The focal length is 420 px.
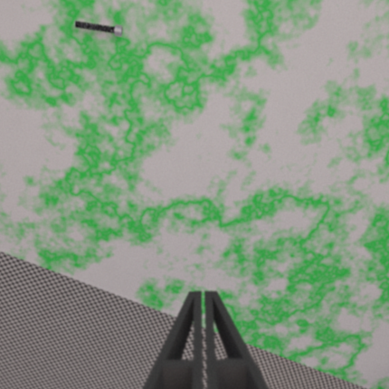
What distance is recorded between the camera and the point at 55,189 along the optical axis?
0.424 meters

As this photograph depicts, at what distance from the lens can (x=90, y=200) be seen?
428 millimetres

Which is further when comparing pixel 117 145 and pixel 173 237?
pixel 173 237

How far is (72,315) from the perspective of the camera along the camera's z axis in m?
1.440

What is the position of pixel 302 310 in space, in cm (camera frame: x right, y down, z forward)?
(12.5, 13.4, 48.5)

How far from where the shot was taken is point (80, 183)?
1.380ft

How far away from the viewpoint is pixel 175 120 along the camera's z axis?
394mm

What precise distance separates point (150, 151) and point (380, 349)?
36.7 cm

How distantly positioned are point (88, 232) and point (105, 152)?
3.61 inches

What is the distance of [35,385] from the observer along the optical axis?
5.171ft

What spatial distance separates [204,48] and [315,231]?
0.712 ft

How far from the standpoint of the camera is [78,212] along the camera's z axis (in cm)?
43.4

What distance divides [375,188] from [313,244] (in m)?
0.085

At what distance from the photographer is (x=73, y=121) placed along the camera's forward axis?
0.395 meters

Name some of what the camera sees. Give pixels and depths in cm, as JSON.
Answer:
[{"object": "bolt", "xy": [101, 27], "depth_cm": 35.6}]

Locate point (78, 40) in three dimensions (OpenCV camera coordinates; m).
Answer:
(-0.100, -0.133, 0.366)
